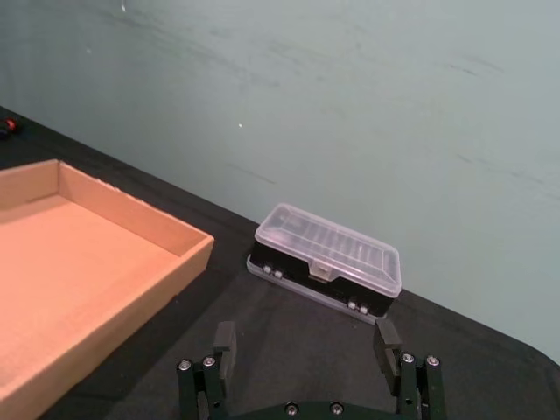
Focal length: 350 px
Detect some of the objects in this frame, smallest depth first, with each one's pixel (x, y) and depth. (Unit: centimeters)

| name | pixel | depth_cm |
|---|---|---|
| brown cardboard box | [85, 262] | 30.6 |
| clear plastic storage box | [341, 263] | 34.8 |

